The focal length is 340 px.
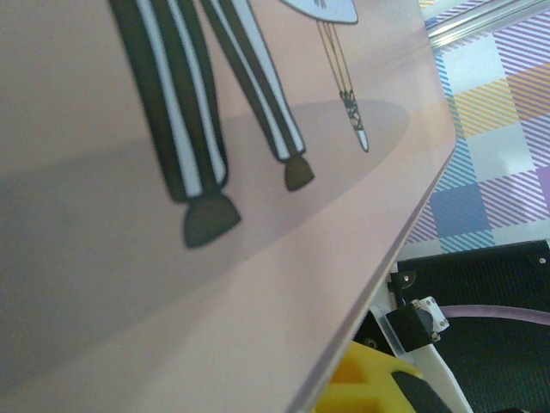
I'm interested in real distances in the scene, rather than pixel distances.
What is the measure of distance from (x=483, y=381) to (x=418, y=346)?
344 mm

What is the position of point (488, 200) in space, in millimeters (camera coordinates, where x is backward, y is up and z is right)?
(-611, 14, 400)

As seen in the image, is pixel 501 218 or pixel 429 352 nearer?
pixel 429 352

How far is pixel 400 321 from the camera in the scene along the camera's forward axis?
188 mm

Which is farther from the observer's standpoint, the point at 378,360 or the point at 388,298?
the point at 388,298

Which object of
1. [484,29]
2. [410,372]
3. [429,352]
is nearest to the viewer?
[410,372]

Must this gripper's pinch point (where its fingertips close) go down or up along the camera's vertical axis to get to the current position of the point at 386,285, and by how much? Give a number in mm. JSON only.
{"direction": "down", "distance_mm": 78}

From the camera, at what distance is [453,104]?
0.651 m

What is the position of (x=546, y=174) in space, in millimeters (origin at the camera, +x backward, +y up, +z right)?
(-572, 57, 475)

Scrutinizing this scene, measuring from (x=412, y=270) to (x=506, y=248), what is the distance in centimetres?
11.8

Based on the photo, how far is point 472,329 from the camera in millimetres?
435

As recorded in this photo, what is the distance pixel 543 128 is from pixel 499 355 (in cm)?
40.6

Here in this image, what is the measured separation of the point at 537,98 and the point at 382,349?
0.635 metres

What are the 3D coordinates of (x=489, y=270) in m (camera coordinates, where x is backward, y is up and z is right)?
(-0.431, -0.081, 0.283)

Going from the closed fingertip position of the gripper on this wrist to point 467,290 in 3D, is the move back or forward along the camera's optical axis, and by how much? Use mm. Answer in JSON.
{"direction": "forward", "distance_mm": 348}

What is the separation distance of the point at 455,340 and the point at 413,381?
0.467 meters

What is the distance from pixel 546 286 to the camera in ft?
1.311

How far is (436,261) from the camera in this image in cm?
46.5

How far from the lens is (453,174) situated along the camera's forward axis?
2.111ft

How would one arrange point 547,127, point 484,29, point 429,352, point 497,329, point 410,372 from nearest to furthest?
point 410,372, point 429,352, point 497,329, point 547,127, point 484,29

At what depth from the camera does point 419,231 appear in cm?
66.5

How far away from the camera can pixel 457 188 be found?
0.637 m

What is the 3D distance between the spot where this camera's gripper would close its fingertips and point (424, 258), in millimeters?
446

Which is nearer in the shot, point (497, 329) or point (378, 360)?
point (378, 360)

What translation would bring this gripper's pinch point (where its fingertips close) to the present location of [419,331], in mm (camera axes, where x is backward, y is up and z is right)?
(-90, -33, 81)

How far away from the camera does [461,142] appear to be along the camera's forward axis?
25.20 inches

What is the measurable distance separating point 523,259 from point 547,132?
0.988 feet
